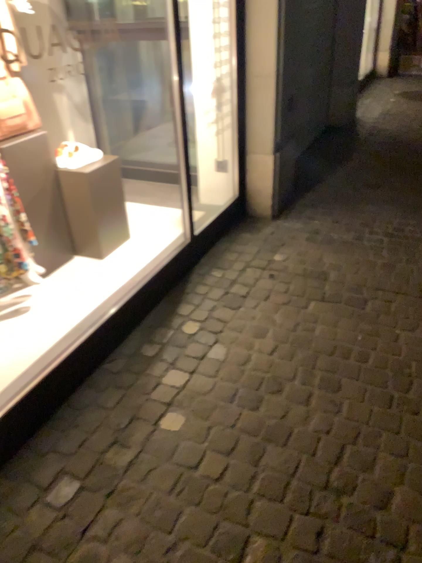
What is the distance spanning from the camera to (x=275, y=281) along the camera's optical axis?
2484 millimetres

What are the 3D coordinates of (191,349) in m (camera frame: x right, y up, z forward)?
(-0.08, -0.32, 2.02)

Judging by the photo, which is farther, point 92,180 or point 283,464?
point 92,180

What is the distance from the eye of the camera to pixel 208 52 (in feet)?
8.97

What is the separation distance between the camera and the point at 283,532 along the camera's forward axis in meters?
1.33

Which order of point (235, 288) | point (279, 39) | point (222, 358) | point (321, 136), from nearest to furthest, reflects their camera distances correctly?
point (222, 358) → point (235, 288) → point (279, 39) → point (321, 136)

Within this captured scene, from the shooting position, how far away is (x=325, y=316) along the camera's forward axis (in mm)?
2209

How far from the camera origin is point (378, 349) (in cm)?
200

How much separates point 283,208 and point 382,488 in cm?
215

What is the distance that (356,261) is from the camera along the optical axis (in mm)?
2643

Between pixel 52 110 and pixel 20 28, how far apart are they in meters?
0.55

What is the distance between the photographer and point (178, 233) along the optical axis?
2.54 meters

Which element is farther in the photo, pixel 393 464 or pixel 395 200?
pixel 395 200

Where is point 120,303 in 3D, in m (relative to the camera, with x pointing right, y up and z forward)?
(-0.39, -0.12, 2.07)

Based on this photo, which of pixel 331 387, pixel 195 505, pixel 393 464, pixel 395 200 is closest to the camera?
pixel 195 505

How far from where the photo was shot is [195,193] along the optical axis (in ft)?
9.36

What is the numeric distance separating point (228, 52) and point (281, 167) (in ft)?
2.74

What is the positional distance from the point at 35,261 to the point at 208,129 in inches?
53.8

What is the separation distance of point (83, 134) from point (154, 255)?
1.54 meters

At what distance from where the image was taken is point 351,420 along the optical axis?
168cm

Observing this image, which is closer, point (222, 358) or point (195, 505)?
point (195, 505)

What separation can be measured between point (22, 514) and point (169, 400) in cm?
60

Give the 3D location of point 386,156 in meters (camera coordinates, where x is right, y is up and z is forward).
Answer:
(1.58, 1.06, 4.20)
